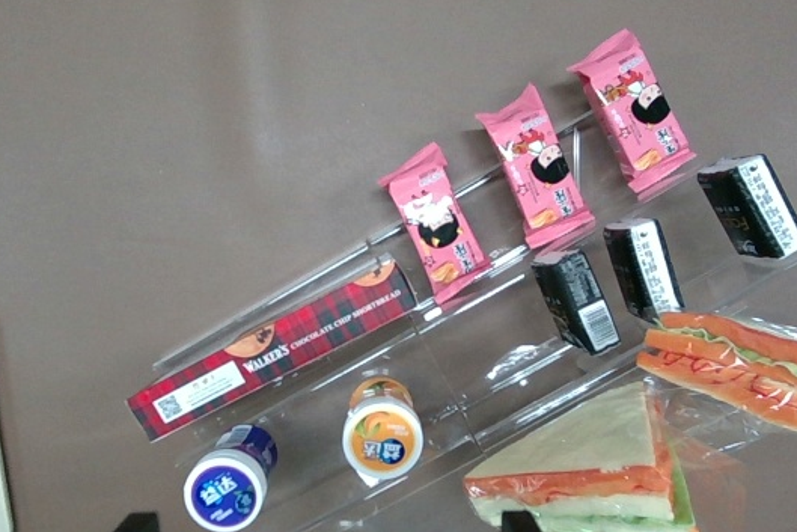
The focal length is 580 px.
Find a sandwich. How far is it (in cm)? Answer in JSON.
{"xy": [779, 373], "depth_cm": 32.0}
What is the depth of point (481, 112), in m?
0.533
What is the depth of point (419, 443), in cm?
39.8
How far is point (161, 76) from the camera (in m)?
0.532
